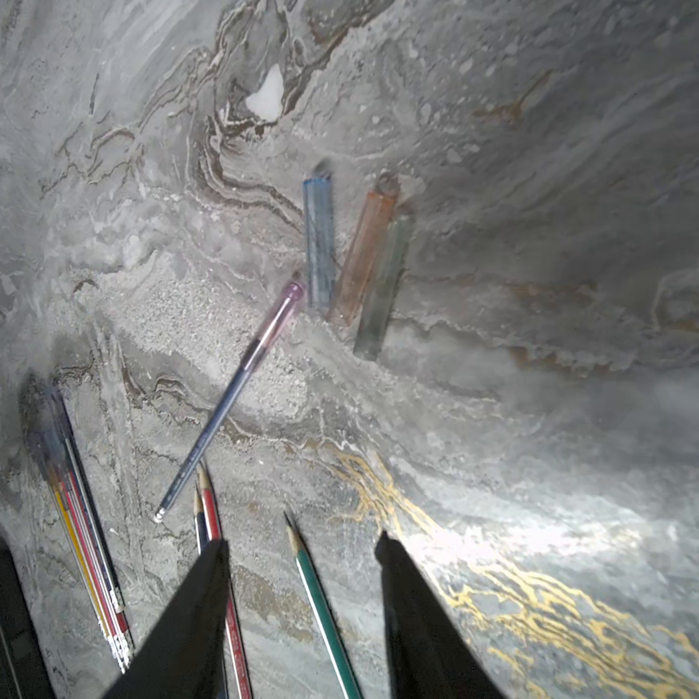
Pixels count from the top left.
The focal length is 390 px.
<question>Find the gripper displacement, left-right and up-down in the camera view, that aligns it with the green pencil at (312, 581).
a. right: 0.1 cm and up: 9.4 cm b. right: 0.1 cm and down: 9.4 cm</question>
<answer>b</answer>
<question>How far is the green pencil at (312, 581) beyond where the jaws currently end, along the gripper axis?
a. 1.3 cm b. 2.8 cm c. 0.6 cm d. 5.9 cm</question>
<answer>d</answer>
